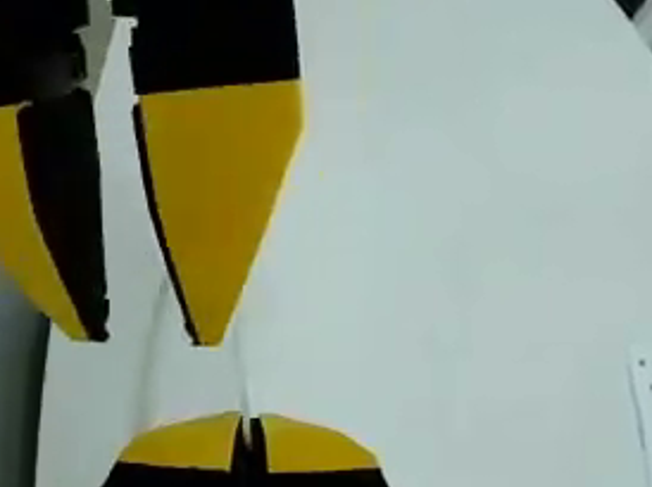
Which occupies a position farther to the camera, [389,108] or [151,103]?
[389,108]

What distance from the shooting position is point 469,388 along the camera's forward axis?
1.350 feet

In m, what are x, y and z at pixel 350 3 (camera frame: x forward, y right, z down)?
(0.626, 0.042, -0.322)

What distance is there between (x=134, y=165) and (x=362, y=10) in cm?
40.0

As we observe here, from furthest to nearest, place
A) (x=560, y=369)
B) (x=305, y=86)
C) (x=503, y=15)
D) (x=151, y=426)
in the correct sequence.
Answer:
(x=503, y=15)
(x=305, y=86)
(x=560, y=369)
(x=151, y=426)

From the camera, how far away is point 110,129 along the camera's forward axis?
0.410 m

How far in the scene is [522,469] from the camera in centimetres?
39.0

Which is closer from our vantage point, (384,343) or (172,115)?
(172,115)

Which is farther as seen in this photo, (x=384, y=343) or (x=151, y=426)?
(x=384, y=343)

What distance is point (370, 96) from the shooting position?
1.775ft

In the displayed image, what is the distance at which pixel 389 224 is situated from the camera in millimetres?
463

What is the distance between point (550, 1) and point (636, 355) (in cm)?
75.1

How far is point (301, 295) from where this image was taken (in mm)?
400

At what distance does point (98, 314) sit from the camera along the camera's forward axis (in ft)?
0.269

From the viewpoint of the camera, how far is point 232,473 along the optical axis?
0.268ft

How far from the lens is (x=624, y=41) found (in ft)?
3.138

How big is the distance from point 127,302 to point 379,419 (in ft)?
0.689

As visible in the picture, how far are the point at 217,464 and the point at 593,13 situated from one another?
1.243m

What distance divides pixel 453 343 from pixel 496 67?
1.418 ft

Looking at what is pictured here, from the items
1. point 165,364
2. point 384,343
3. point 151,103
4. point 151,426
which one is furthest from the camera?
point 384,343

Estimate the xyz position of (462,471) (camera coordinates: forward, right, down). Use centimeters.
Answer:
(37.3, 11.7, 18.8)

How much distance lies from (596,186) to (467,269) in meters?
0.292

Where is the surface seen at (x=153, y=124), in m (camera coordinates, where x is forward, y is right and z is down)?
(0.058, -0.021, -0.015)
